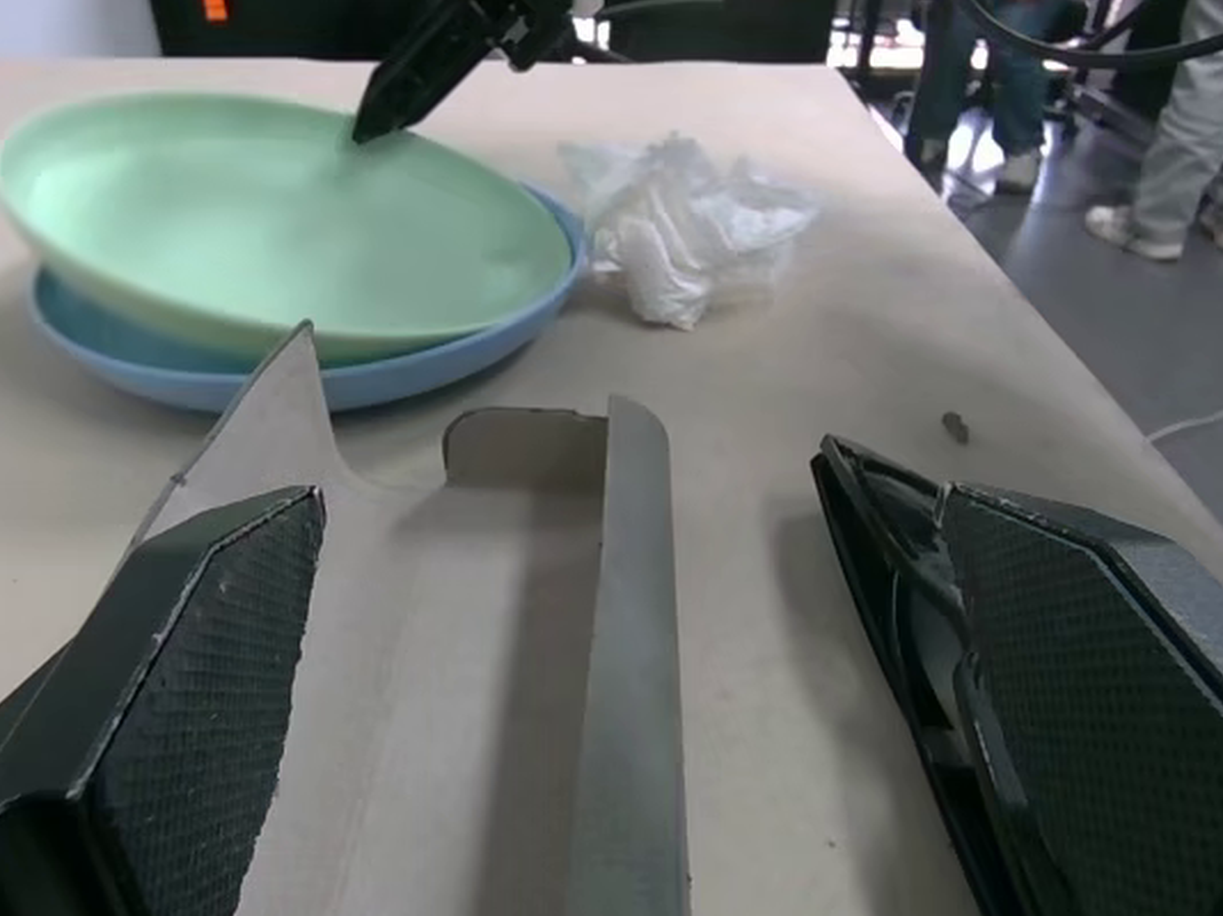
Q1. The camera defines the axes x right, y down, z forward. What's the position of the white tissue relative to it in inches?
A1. (1.8, -2.8, 12.2)

